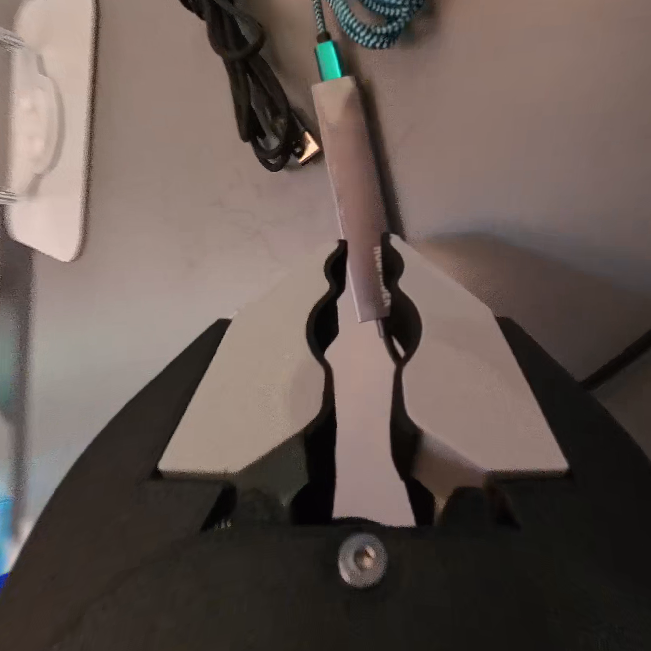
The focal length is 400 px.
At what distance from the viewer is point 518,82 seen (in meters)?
0.125

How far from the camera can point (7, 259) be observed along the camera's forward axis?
0.478 m

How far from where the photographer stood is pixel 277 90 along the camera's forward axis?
0.176 m

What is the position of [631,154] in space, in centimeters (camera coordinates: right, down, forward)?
(9.5, -5.3, 10.8)

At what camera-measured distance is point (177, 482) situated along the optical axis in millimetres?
68

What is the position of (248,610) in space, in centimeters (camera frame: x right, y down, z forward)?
(-0.8, 3.1, 5.0)

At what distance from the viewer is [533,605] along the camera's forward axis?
47 millimetres

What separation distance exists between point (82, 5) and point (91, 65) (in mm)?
48

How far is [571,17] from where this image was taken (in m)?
0.112

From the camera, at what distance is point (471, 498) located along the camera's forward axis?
0.196 feet

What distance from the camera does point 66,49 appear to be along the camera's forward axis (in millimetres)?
333

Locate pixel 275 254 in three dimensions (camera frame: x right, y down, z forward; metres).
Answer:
(-0.024, -0.039, 0.212)

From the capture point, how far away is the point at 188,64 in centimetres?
24.0

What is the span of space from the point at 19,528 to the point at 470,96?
0.624m

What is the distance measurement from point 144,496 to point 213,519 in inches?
0.44
